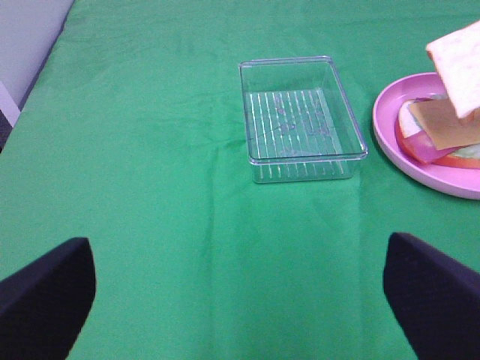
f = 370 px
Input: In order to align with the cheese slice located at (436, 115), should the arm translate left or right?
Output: Right.
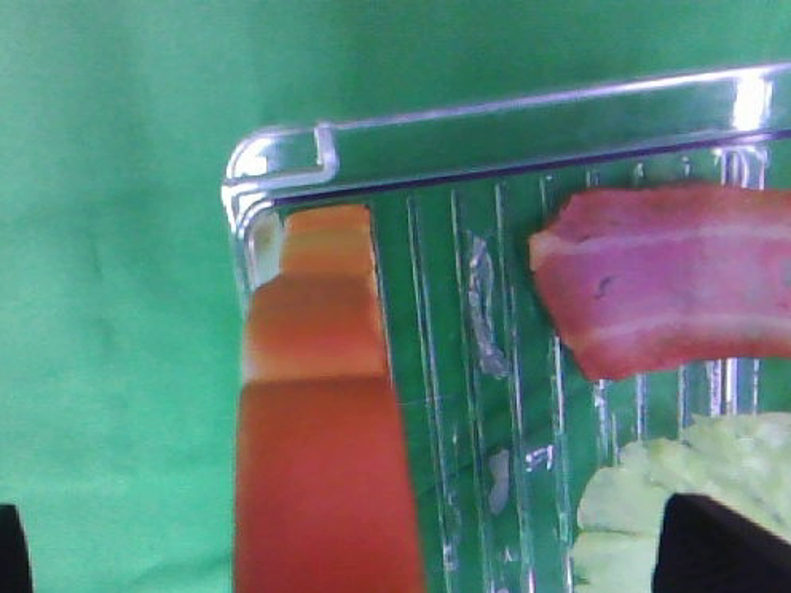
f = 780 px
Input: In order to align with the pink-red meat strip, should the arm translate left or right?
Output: Right.
